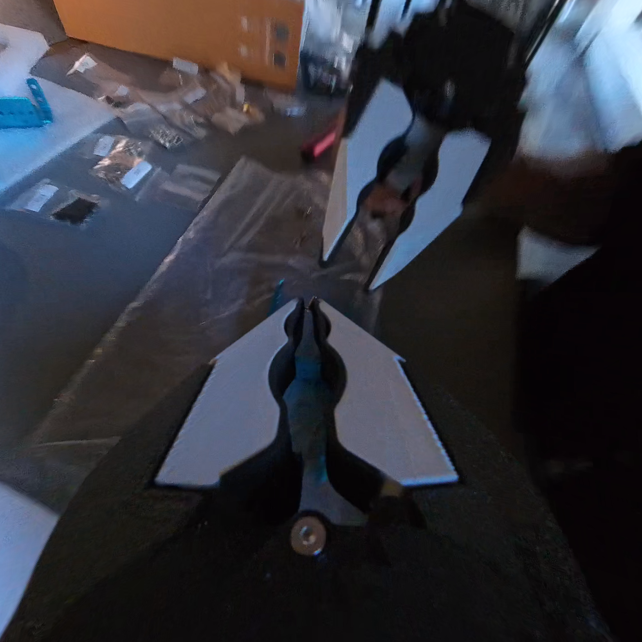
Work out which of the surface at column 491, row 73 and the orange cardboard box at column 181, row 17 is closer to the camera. the surface at column 491, row 73
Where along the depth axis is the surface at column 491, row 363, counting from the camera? 264mm
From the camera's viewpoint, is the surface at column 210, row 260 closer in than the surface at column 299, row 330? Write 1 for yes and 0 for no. 0
